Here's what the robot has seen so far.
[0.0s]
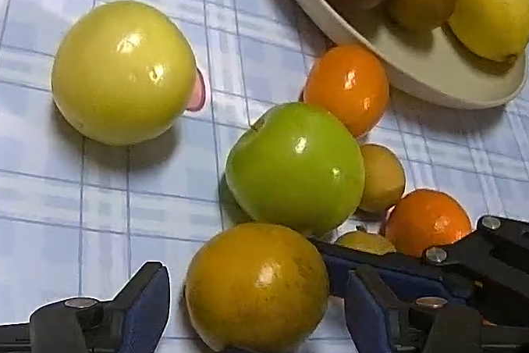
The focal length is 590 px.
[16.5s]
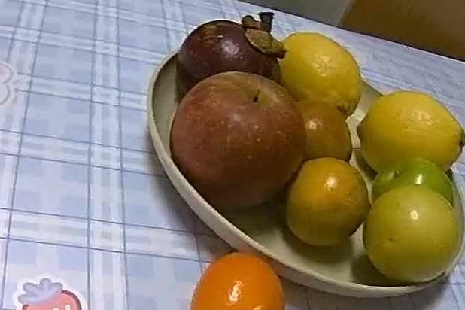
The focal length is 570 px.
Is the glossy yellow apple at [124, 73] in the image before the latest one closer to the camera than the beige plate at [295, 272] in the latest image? yes
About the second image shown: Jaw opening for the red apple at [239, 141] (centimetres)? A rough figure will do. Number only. 6
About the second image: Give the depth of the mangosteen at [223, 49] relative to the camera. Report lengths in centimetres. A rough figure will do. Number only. 27
